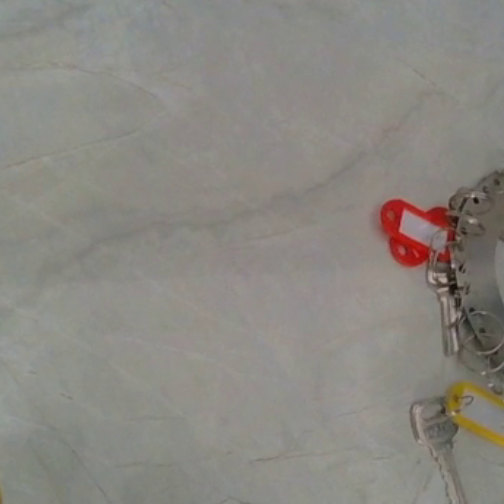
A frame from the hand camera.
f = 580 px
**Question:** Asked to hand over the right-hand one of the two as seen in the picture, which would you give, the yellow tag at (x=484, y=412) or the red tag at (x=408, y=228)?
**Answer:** The yellow tag

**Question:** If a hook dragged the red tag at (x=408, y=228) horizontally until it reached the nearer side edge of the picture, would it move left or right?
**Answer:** Right

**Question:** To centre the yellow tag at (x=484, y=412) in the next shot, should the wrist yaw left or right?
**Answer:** Right

